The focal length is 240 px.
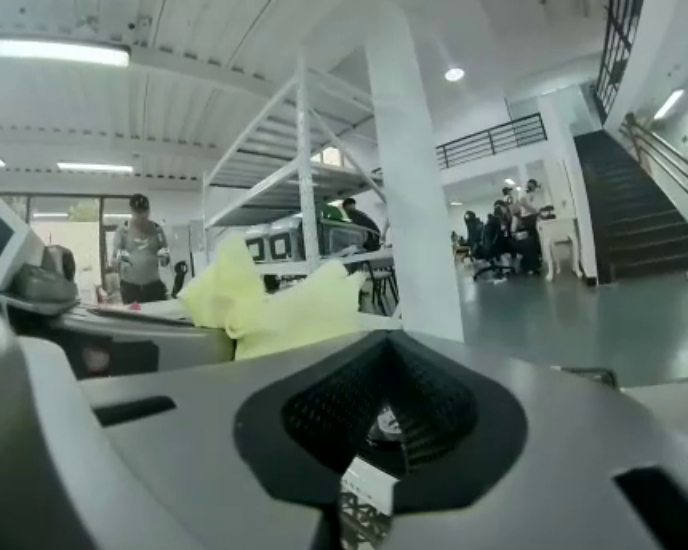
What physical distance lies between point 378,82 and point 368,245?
93.8 centimetres

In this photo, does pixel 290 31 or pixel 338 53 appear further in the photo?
pixel 338 53

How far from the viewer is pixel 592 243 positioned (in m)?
1.669

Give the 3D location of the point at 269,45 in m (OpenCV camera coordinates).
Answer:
(-0.787, -1.972, 1.545)

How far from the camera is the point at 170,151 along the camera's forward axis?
3114 mm

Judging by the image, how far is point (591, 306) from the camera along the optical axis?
1566 mm

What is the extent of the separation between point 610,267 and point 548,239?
3.347ft

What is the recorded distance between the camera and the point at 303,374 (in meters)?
0.081

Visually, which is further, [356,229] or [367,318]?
[367,318]

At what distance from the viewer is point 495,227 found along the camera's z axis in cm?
313.1

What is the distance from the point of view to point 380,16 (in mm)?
1000

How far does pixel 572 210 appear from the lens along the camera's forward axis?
2.100 m

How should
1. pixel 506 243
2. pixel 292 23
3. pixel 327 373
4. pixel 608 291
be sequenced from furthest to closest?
1. pixel 506 243
2. pixel 608 291
3. pixel 292 23
4. pixel 327 373

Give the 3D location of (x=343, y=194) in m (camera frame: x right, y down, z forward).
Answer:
(-0.016, -0.531, 1.544)

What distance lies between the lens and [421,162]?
3.403 ft

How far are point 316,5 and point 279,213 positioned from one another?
1718 millimetres

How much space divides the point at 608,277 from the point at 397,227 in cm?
247.2

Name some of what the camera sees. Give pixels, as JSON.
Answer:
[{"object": "railed mezzanine", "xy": [488, 141]}]
